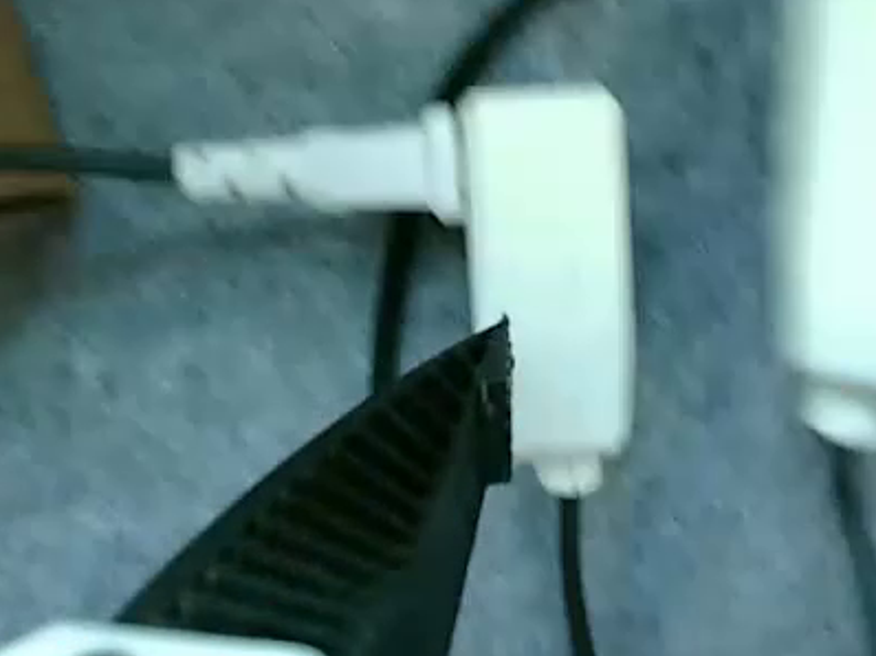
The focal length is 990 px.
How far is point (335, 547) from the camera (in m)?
0.09
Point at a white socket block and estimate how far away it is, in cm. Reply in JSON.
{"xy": [546, 146], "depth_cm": 12.4}
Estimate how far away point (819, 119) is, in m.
0.12
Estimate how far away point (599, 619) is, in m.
0.16
